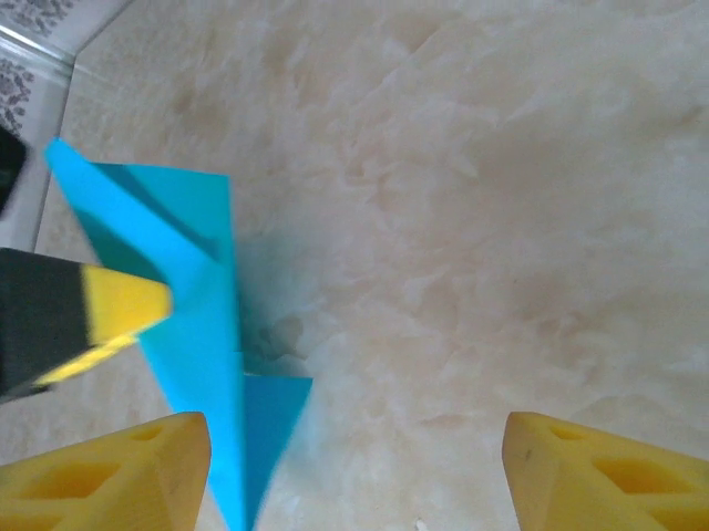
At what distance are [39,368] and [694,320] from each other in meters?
0.242

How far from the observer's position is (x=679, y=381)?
5.69 inches

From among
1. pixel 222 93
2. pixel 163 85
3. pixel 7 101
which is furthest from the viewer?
pixel 7 101

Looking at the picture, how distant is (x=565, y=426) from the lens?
82 mm

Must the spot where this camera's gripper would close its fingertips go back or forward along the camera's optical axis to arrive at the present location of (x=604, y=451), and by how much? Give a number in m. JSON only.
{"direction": "back", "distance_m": 0.022}

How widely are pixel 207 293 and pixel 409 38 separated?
0.599 ft

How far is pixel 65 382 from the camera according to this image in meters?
0.449

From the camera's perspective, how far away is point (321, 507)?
22.2cm

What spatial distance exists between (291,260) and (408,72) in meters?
0.130

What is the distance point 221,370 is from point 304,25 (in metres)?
0.253

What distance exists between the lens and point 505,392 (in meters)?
0.178

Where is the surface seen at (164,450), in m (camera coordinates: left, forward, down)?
(0.033, 0.074, 0.031)

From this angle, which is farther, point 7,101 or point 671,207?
point 7,101

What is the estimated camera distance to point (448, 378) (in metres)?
0.195

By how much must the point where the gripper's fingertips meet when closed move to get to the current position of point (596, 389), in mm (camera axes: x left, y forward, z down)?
(-88, 65, 9)

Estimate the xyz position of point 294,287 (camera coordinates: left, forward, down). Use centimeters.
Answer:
(3.7, 26.7, 1.0)

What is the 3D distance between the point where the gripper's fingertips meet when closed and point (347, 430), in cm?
13.7

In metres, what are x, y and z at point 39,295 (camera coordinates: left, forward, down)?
(0.128, 0.174, 0.010)

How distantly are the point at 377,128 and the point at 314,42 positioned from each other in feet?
0.338

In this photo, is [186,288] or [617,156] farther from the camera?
[186,288]

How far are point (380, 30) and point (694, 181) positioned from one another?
0.193 m

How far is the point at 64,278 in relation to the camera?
179 millimetres

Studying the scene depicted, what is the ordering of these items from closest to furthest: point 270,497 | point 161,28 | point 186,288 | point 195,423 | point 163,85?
point 195,423, point 186,288, point 270,497, point 163,85, point 161,28

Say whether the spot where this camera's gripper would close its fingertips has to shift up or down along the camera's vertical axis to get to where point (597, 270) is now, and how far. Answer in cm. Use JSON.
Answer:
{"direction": "up", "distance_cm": 3.5}

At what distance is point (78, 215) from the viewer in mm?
205

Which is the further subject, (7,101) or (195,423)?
(7,101)

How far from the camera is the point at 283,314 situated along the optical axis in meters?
0.268
